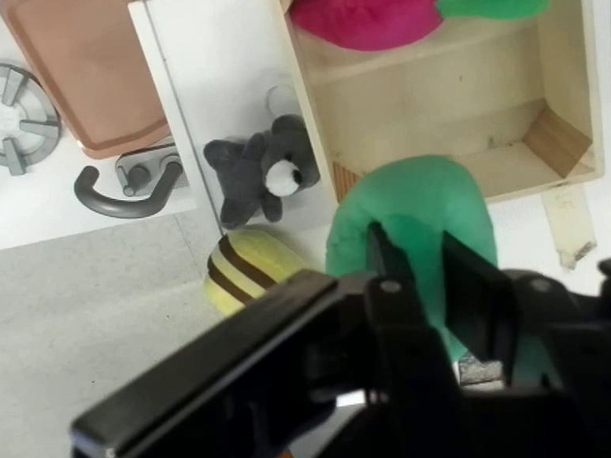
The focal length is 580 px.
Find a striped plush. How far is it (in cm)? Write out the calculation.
Position in the image: (245, 266)
Edge pixels: (205, 288), (282, 243)
Span in the image = sqrt((282 - 205)**2 + (288 - 243)**2) = 89 px
Actual span ~ 5.0 cm
Distance = focal length * actual span / span in the image = 580 * 5.0 / 89 = 32.6 cm
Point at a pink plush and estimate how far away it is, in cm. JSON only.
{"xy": [372, 3], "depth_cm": 25.9}
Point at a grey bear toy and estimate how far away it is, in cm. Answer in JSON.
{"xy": [261, 173], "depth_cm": 31.7}
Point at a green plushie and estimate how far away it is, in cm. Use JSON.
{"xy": [410, 191], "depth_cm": 17.0}
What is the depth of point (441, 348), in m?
0.10
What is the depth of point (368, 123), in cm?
33.5
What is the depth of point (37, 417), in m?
1.57
